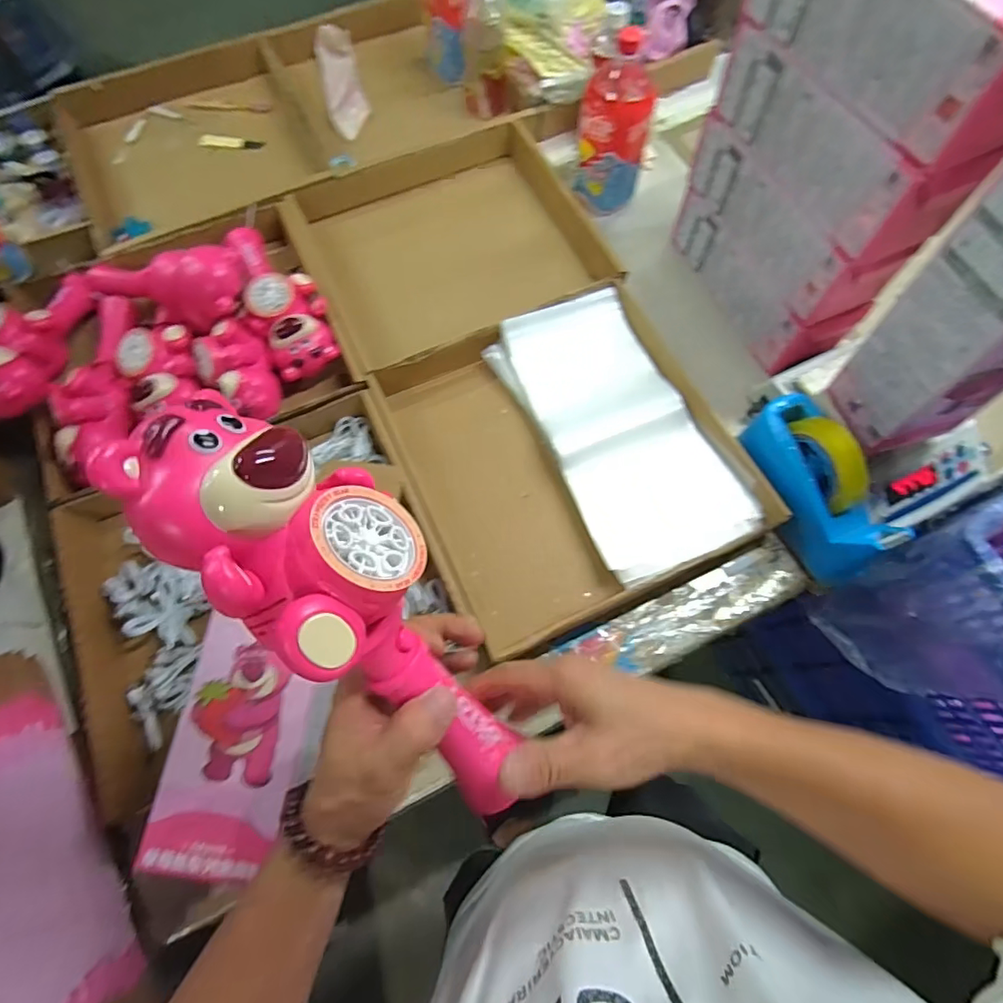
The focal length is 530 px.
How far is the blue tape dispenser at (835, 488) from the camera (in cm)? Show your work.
Edges: (767, 401), (867, 563)
Physical size ≈ 21.0 cm
Size in the image = sqrt((867 - 767)^2 + (563 - 401)^2) = 190 px
Depth = focal length * physical size / size in the image = 530 * 21.0 / 190 = 58.6 cm
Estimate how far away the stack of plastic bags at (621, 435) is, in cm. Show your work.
Edges: (548, 305), (699, 559)
Physical size ≈ 37.0 cm
Size in the image = sqrt((699 - 548)^2 + (559 - 305)^2) = 295 px
Depth = focal length * physical size / size in the image = 530 * 37.0 / 295 = 66.5 cm
